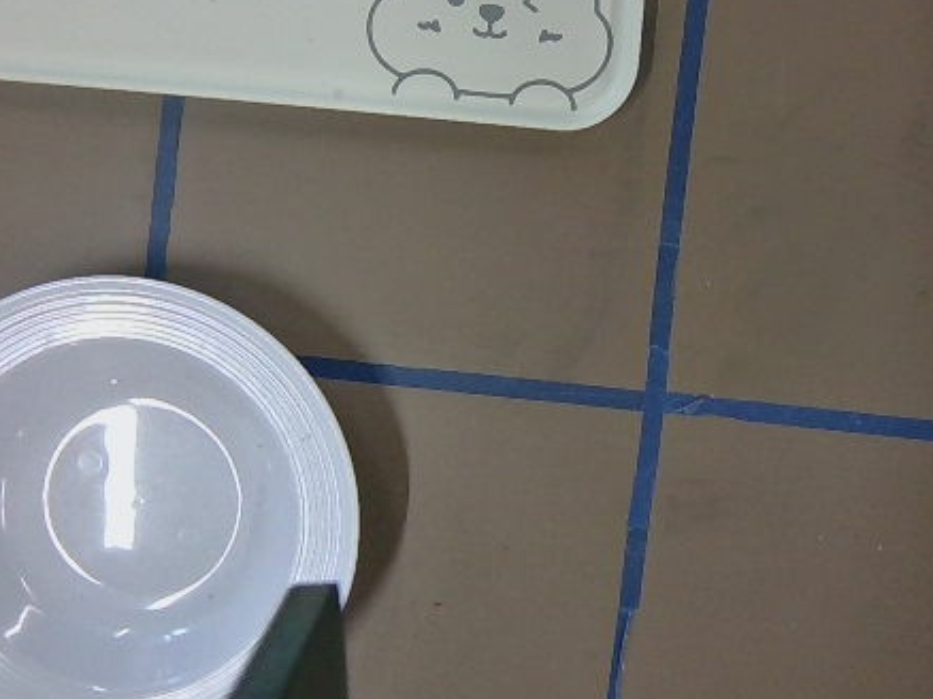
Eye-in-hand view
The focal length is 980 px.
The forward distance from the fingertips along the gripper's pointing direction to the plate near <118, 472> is 30.6 cm.
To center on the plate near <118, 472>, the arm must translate left.
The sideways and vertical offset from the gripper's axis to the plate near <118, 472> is 22.7 cm left and 8.0 cm down.
